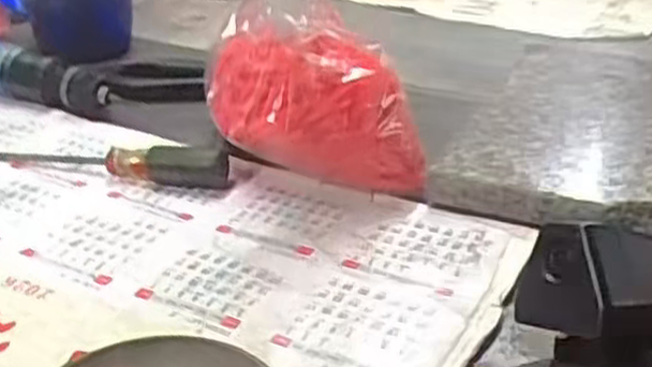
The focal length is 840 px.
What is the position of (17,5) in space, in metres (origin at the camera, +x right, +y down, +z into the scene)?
(-0.267, -0.153, 0.732)

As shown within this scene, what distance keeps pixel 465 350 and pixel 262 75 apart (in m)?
0.211

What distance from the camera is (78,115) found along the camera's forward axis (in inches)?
23.91

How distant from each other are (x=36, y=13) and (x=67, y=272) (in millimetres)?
356

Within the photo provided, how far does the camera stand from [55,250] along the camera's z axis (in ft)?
1.514

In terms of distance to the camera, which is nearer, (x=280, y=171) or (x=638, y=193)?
(x=638, y=193)

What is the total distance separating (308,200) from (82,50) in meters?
0.336

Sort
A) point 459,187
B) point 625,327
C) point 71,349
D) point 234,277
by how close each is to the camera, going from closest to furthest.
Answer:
1. point 625,327
2. point 71,349
3. point 234,277
4. point 459,187

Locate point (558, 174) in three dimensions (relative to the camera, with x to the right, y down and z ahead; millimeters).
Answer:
(130, -5, 471)

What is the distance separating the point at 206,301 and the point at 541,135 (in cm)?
23.9

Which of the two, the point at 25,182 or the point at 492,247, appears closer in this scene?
the point at 492,247

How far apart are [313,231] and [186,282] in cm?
8.3

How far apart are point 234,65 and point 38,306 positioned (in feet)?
0.621

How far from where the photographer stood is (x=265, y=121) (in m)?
0.484

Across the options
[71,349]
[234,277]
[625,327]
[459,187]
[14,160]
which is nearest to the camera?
[625,327]

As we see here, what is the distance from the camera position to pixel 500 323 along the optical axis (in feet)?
1.301

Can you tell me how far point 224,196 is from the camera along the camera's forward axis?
51.1 cm

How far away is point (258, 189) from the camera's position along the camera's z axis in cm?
51.9

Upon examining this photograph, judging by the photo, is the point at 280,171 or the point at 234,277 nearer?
the point at 234,277

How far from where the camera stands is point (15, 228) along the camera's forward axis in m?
0.480

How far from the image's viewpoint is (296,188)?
51.9 cm

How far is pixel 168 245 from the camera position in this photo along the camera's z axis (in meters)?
0.457

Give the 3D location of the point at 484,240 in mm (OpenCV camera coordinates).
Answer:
(86, 31, 452)
